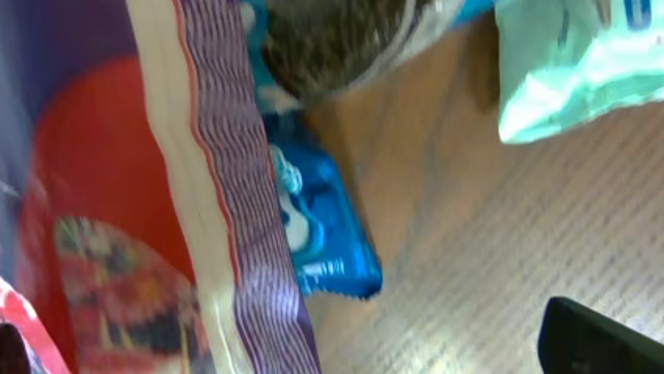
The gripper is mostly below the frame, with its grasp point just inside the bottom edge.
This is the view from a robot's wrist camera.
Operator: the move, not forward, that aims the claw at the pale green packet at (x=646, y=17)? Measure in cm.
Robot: 8.7 centimetres to the right; 5.5 centimetres up
